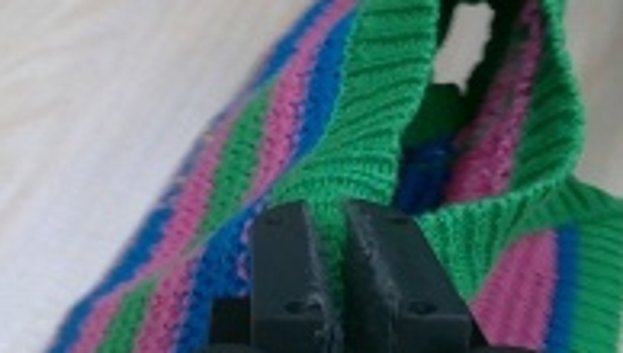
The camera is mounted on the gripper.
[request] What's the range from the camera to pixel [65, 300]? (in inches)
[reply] 7.8 inches from the camera.
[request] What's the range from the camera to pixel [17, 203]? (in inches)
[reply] 8.4 inches from the camera.
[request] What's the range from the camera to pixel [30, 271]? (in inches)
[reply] 8.0 inches from the camera.
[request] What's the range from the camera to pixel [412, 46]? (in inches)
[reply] 5.0 inches from the camera.
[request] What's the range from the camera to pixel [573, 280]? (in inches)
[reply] 8.7 inches from the camera.
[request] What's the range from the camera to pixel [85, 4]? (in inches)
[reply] 10.5 inches from the camera.
